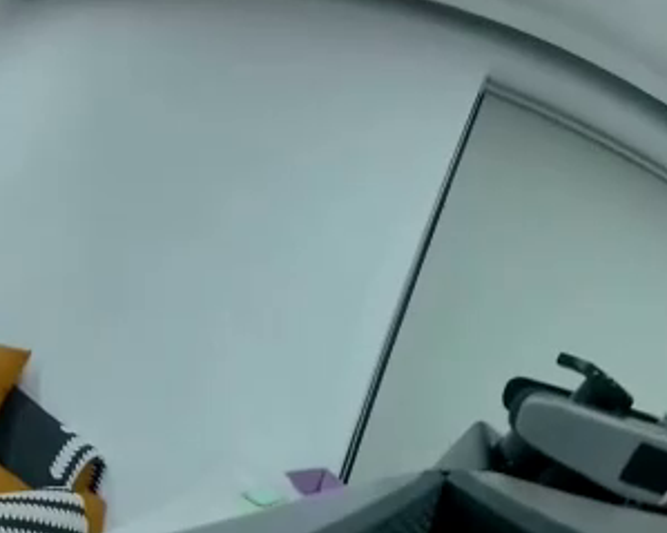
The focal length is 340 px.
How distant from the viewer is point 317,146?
1135 mm

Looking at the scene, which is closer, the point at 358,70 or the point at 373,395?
the point at 373,395

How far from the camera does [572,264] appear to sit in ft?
3.459

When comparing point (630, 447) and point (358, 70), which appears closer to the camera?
point (630, 447)

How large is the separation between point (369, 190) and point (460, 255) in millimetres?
388

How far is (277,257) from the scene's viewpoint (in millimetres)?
995

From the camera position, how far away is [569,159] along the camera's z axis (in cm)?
123.5

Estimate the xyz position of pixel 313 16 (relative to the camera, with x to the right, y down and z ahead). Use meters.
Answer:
(-0.159, -1.155, 1.456)

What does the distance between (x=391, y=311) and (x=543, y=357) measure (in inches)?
22.47

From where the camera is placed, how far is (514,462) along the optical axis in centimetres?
14.4

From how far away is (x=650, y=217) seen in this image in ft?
3.581

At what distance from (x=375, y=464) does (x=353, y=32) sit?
66.66 inches

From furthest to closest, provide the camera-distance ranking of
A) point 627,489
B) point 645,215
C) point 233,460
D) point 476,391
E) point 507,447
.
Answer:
point 645,215 → point 476,391 → point 233,460 → point 507,447 → point 627,489

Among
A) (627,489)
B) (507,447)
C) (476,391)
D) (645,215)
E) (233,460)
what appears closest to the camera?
(627,489)

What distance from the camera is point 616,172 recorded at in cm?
119.3

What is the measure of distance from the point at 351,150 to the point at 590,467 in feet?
3.666

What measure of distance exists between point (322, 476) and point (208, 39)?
5.821 feet

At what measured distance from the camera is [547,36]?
3.763 ft

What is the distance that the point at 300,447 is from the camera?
0.798 metres

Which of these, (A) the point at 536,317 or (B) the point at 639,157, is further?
(B) the point at 639,157

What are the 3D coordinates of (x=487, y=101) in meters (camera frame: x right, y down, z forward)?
(0.660, -0.792, 1.383)

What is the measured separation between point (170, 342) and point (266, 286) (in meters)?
0.311

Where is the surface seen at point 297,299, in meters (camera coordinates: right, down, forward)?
(-0.098, 0.090, 0.941)
